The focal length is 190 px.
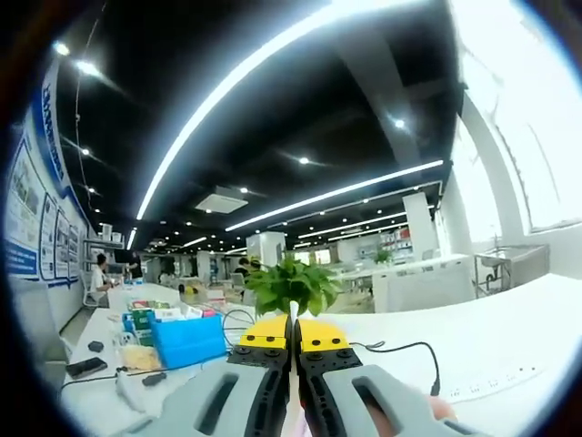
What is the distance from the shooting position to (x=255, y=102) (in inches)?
75.92

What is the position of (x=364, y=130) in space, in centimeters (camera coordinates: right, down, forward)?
(91.9, -140.1, 251.2)

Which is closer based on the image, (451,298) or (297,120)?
(451,298)

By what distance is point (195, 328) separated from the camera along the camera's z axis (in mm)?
437

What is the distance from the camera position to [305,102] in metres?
2.017

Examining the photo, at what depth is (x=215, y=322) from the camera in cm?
50.0

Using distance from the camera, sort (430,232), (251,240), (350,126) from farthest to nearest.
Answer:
(251,240), (430,232), (350,126)

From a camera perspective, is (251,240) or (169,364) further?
(251,240)

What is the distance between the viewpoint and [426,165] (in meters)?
3.105

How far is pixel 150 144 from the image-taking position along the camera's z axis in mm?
2008

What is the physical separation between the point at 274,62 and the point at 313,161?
6.291 ft

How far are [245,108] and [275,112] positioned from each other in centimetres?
38.6

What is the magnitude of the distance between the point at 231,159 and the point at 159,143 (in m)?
1.252

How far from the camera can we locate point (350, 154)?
3045 millimetres

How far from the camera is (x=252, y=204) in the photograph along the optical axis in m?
4.479

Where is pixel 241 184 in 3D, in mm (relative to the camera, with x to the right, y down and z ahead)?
(-1201, -811, 3642)

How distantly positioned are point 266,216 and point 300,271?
4.133 m

